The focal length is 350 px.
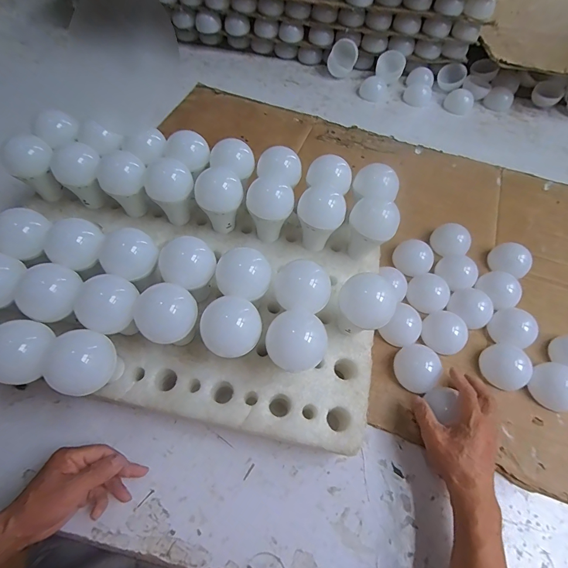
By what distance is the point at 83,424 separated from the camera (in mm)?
458

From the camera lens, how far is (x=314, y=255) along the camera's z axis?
1.718 ft

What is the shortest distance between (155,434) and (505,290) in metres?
0.56

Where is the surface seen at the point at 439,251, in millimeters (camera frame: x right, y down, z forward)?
(271, -57, 614)

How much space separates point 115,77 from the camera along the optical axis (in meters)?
1.11

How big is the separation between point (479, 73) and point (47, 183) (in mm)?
1020

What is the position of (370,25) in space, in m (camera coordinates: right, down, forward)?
(0.219, -0.650, 0.886)

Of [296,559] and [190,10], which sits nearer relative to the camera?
[296,559]

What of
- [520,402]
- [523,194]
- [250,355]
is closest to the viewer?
[250,355]

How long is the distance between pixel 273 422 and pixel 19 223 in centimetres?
38.1

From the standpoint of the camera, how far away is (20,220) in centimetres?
42.5

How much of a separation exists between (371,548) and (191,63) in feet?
3.60

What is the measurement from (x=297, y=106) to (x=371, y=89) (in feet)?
0.64

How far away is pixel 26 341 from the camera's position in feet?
1.20

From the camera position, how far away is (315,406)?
0.42m

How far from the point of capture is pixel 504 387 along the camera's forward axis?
0.50 meters

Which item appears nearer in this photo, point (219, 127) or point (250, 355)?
point (250, 355)

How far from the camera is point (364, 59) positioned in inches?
36.81

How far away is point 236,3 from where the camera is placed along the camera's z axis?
895 millimetres

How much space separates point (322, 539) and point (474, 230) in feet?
1.84

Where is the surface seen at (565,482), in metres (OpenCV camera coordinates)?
(0.356, 0.251, 0.446)

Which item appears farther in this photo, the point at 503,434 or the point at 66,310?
the point at 503,434

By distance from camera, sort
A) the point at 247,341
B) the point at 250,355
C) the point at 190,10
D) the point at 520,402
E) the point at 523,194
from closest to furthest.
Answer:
1. the point at 247,341
2. the point at 250,355
3. the point at 520,402
4. the point at 523,194
5. the point at 190,10
